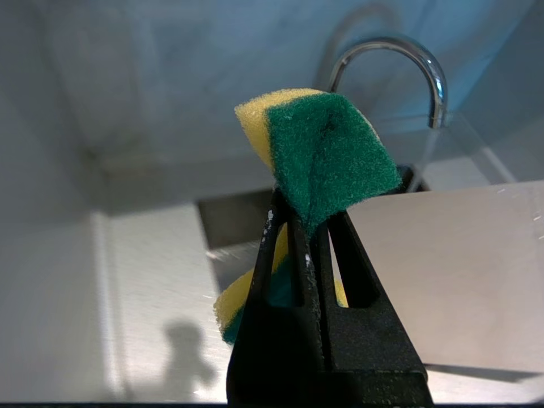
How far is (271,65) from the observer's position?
609mm

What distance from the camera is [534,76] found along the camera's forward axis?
0.707 meters

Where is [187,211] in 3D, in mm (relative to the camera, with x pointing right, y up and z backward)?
(-150, -13, -660)

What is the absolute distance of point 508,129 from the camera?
30.64 inches

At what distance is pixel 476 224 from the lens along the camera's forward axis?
0.487 meters

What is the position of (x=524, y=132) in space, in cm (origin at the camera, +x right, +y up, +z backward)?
(51.4, 14.5, -74.6)

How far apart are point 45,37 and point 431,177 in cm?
75.8

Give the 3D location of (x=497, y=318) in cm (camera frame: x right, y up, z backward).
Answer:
(27.5, -14.0, -44.3)

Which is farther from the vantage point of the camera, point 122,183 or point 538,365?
point 122,183

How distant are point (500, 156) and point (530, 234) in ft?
1.357

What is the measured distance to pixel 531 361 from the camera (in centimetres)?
42.0

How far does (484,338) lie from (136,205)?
56.0 cm

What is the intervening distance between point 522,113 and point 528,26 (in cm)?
16.1

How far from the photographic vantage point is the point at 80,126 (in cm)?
58.1

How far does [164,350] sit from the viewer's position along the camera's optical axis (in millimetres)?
495

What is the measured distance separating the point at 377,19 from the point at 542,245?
1.362ft

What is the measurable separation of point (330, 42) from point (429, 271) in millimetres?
393

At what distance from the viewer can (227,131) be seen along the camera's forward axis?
0.709 metres

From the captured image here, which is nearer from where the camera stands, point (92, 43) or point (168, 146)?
point (92, 43)

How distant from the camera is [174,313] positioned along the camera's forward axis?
1.741 feet
